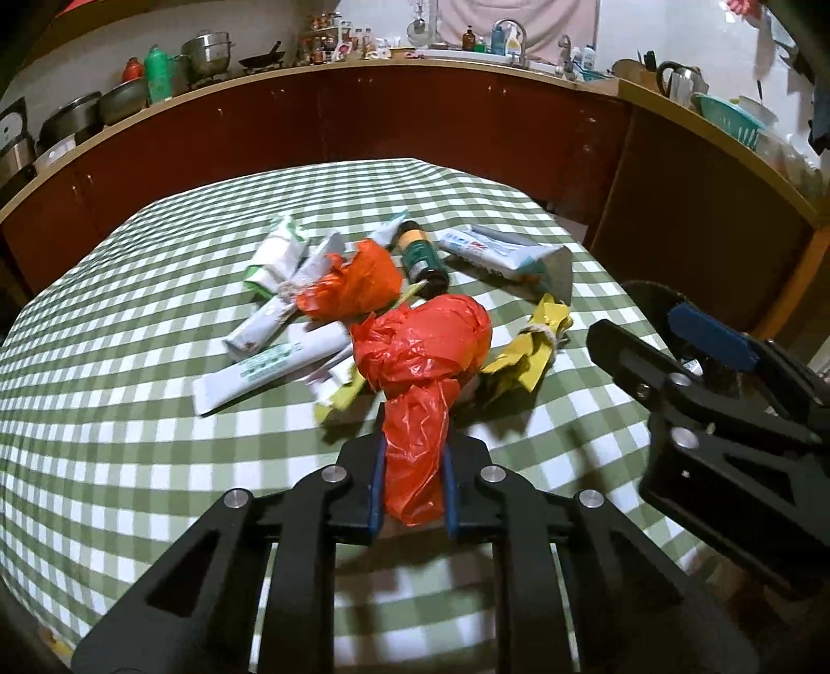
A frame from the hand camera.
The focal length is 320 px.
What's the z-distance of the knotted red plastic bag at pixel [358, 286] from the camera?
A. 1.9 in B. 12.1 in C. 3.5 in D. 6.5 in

D

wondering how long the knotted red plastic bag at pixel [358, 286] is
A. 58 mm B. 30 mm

A

